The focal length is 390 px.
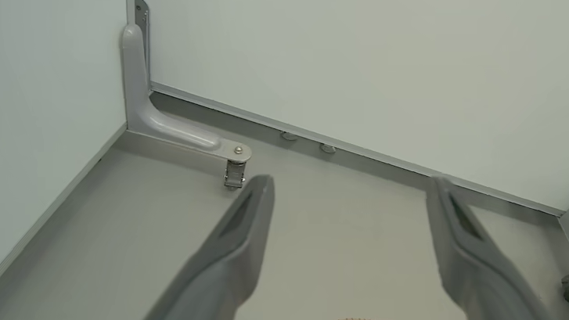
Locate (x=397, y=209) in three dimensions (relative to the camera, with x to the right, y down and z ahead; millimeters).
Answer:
(237, 103, 779)

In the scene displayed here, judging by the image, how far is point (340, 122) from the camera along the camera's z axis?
74.6cm

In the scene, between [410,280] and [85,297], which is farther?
[410,280]

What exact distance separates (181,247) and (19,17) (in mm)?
369

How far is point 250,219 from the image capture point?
92 millimetres

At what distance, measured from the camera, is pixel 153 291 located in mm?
559

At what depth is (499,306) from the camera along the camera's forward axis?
0.210 feet

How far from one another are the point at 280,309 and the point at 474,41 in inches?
20.74

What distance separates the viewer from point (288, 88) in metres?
0.720

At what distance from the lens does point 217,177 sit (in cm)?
74.0

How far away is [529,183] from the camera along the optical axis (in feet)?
2.447

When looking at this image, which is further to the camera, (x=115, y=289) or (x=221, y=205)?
(x=221, y=205)

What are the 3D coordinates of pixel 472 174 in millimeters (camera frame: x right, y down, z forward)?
(396, 31, 762)

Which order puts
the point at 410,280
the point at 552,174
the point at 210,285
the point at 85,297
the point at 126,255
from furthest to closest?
the point at 552,174, the point at 410,280, the point at 126,255, the point at 85,297, the point at 210,285

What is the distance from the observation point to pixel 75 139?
541 millimetres

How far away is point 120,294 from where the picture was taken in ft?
1.806

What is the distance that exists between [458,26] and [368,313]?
485 millimetres

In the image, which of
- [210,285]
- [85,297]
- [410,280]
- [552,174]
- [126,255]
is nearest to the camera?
[210,285]

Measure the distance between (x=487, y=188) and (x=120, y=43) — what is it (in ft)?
2.406

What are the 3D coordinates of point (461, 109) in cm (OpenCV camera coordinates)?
(32.8, -9.5, 67.4)

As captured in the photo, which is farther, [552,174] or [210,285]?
[552,174]

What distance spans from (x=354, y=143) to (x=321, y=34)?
0.234m

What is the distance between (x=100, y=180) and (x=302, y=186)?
1.161 ft
